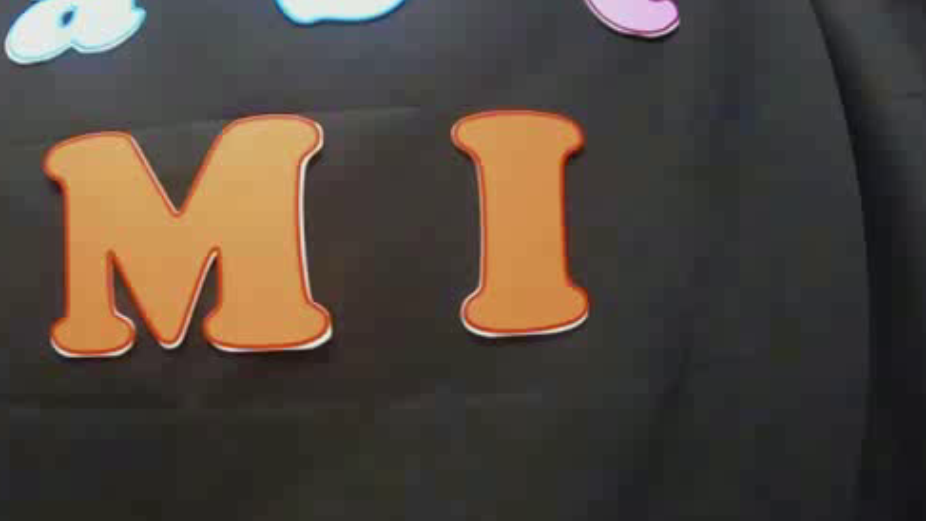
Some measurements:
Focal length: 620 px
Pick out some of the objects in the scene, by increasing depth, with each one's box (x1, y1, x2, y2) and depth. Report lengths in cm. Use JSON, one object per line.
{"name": "orange letter", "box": [44, 116, 333, 357], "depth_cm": 72.0}
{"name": "orange letter", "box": [451, 110, 589, 338], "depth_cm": 76.1}

